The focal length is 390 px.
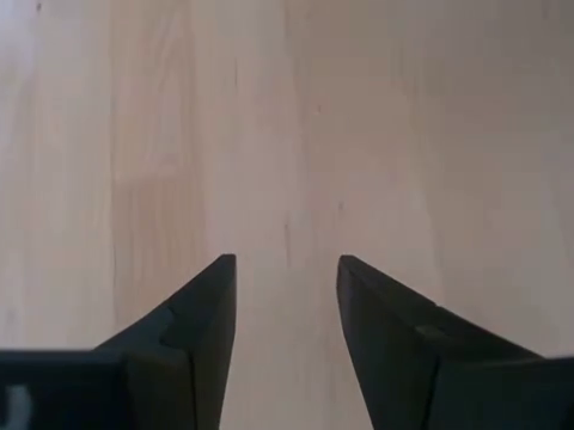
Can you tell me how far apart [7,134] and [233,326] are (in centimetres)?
18.3

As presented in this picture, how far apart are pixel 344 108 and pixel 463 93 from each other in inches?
1.90

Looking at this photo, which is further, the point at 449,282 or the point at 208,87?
the point at 208,87

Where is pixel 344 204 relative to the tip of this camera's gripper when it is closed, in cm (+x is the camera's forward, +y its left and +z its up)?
(5.6, -2.4, 2.3)

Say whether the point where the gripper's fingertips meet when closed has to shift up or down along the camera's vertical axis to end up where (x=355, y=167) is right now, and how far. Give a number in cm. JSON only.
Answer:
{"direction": "up", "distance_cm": 3.8}

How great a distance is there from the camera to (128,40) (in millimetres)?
194

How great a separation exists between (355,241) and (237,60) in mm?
102

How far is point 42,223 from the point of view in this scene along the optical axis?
0.18 m

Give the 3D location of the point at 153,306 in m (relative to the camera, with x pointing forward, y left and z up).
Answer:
(0.168, 0.060, -0.041)

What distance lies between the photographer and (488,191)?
160 millimetres

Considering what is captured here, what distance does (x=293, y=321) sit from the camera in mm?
160

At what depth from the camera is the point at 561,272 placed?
0.15m

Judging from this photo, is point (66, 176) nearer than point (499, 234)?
No

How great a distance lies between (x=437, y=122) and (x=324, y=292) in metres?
0.09

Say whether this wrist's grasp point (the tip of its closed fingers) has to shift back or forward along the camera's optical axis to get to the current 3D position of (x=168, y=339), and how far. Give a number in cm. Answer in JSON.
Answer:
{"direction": "back", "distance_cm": 5.1}

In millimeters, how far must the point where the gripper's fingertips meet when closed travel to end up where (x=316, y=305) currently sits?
55

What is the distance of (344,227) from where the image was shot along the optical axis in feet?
0.54

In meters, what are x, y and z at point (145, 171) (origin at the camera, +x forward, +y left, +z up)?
(0.179, 0.068, 0.021)

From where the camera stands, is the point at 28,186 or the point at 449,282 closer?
the point at 449,282

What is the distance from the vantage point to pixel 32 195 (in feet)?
0.61

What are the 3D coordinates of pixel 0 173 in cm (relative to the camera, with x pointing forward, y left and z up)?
(18.9, 15.1, 2.2)

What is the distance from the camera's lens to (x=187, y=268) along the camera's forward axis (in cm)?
16.9

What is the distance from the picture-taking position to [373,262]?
0.525 ft

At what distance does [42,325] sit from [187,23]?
6.46 inches

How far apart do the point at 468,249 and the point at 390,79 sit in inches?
3.08
